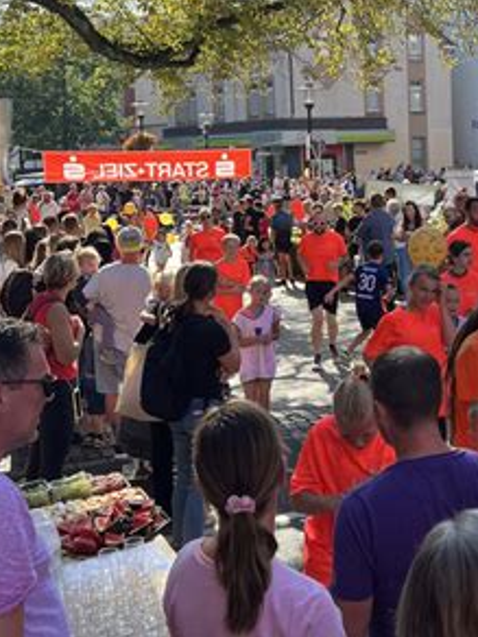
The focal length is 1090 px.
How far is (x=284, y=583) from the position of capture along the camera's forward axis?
2.58 m

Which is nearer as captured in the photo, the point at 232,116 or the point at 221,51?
the point at 221,51

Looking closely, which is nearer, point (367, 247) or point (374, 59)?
point (367, 247)

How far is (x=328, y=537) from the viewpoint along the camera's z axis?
14.3 ft

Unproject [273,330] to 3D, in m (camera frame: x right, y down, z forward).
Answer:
(0.30, 0.10, 9.33)

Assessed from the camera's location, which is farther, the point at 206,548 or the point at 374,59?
the point at 374,59

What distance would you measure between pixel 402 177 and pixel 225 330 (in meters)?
45.1

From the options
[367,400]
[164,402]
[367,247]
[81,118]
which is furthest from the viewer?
[81,118]

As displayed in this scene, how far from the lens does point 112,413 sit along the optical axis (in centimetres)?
956

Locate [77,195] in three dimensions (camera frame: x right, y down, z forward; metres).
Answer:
(-3.73, -2.87, 25.59)

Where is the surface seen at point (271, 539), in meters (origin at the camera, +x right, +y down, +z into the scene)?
(0.08, 0.50, 2.60)

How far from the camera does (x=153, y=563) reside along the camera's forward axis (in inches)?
172

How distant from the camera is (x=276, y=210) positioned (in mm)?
21317

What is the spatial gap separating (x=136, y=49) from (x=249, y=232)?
4833 millimetres

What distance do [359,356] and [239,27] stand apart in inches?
182

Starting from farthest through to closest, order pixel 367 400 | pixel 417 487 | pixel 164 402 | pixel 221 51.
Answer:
pixel 221 51 → pixel 164 402 → pixel 367 400 → pixel 417 487

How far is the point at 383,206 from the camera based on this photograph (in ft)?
46.1

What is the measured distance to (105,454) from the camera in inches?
377

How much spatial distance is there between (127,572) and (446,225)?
526 inches

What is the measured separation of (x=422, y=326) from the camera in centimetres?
695

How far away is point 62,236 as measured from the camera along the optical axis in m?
11.6

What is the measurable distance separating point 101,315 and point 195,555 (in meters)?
6.52

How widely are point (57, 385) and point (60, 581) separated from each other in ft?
12.0
